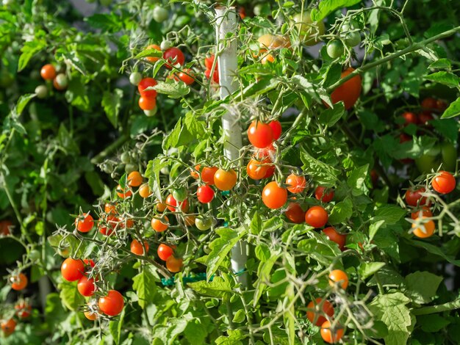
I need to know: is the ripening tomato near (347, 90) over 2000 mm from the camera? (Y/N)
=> N.
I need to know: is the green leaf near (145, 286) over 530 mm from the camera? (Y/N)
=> Y.
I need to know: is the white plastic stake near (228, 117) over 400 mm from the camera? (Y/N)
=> Y.
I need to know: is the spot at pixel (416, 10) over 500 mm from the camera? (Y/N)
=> Y.
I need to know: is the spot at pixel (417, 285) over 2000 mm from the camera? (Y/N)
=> N.
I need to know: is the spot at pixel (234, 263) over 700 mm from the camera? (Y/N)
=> Y.
